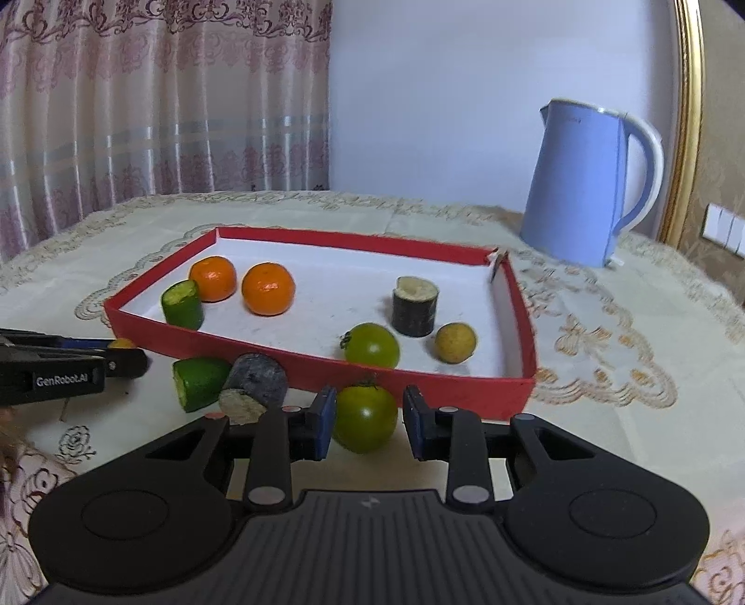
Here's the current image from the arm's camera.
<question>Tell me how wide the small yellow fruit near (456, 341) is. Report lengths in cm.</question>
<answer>3.0</answer>
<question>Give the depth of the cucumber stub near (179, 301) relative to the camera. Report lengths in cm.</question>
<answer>23.5</answer>
